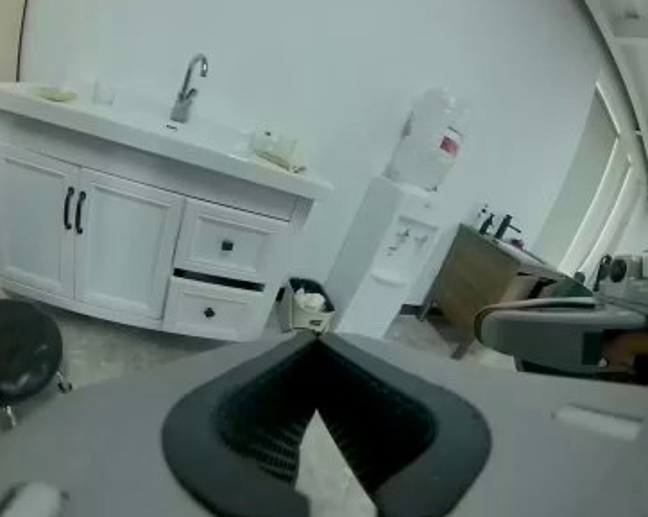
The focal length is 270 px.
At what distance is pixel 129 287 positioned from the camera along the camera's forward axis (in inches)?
27.96

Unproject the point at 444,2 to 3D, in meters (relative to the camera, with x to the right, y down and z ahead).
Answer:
(0.620, -1.211, 0.891)

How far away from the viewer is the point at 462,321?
1633mm

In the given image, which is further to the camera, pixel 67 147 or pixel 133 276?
pixel 133 276

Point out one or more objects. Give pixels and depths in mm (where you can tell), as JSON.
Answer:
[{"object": "faucet", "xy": [187, 92], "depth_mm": 812}, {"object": "round black stool", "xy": [4, 347]}]

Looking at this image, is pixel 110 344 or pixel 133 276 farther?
pixel 110 344

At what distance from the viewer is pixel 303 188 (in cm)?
67.3

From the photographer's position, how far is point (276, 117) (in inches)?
38.85

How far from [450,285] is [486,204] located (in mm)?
589

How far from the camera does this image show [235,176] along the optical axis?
2.111 feet

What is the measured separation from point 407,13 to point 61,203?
1.501 meters

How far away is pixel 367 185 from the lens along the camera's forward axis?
1.283 m

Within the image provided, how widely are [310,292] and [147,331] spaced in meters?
0.741

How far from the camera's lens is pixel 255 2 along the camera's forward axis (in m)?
0.713

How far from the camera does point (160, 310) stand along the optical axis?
0.783 m

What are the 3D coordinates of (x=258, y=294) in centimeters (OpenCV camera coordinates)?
(-20.6, 11.7, 85.4)

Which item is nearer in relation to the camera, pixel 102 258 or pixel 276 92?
pixel 102 258

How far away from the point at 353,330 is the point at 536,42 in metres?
2.121
